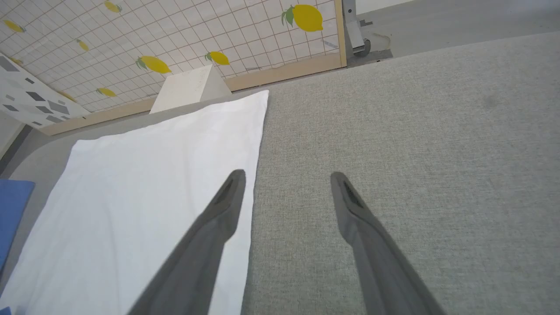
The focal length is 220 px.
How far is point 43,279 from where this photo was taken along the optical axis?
223 mm

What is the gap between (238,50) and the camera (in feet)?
2.479

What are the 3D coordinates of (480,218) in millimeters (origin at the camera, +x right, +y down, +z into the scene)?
(128, 39, 135)

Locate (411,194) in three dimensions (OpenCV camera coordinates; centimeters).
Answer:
(9.4, 2.7, 15.6)

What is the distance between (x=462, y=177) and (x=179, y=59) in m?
0.905

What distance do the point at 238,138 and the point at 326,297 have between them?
0.171 metres

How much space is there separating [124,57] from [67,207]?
75.3cm

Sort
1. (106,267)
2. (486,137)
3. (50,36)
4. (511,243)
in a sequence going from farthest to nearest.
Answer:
(50,36) > (106,267) > (486,137) > (511,243)

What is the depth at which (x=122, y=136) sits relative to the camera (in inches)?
12.99

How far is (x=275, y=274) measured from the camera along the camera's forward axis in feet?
0.508

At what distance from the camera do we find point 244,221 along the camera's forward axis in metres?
0.181

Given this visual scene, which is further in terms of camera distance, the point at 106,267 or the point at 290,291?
the point at 106,267

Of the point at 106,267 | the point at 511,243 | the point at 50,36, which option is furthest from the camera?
the point at 50,36

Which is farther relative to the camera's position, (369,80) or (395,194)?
(369,80)

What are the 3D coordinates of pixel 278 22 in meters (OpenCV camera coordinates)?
(-0.006, -0.415, 0.659)

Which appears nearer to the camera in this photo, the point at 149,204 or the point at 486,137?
the point at 486,137

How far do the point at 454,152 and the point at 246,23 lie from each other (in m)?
0.699

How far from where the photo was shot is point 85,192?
0.916 feet

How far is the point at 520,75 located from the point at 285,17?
613mm

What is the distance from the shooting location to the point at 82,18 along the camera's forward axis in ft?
2.209

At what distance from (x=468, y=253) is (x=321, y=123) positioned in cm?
15.0

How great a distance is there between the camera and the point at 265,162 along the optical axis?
213 mm

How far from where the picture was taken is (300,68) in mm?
796
